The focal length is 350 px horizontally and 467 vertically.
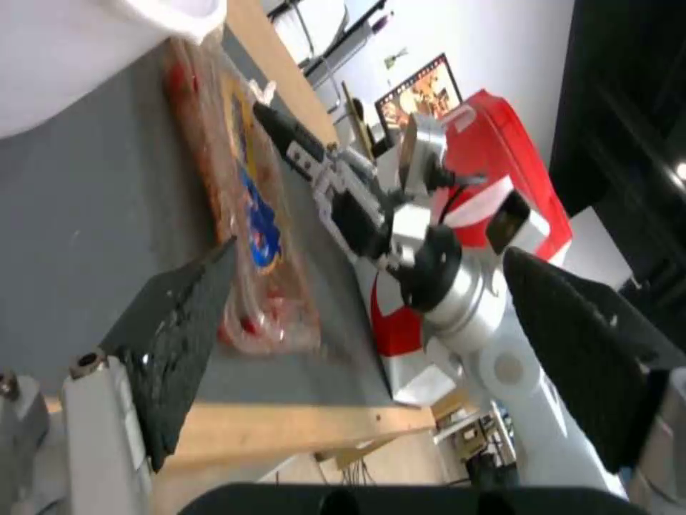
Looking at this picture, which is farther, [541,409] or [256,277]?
[541,409]

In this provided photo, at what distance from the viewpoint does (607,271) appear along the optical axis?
172.25 inches

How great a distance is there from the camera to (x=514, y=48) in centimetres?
375.7

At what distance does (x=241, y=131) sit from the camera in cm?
25.7

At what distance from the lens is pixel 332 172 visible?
0.265 meters

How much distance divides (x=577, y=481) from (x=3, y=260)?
408 mm

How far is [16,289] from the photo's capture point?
130mm

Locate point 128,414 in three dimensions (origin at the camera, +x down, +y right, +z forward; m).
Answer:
(0.024, -0.044, 0.070)

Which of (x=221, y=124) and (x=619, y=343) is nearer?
(x=619, y=343)

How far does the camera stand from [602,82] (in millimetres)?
3817

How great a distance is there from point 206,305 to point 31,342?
0.266 ft

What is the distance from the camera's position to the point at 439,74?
1.645 meters

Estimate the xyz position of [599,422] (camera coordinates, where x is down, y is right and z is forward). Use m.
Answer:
(0.031, 0.064, 0.085)

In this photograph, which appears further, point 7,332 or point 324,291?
point 324,291

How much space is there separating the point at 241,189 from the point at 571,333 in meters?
0.194

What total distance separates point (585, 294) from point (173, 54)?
0.285m

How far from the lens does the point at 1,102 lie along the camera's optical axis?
0.416 feet

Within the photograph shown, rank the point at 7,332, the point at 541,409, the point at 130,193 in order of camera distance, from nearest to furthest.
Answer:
the point at 7,332
the point at 130,193
the point at 541,409

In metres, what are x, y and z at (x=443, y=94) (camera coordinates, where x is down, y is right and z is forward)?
(-0.582, 0.477, 1.643)

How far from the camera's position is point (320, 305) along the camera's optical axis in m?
0.365

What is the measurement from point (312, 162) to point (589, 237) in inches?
208.50

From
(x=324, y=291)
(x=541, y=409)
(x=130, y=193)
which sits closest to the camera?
(x=130, y=193)

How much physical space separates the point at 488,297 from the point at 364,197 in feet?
0.440
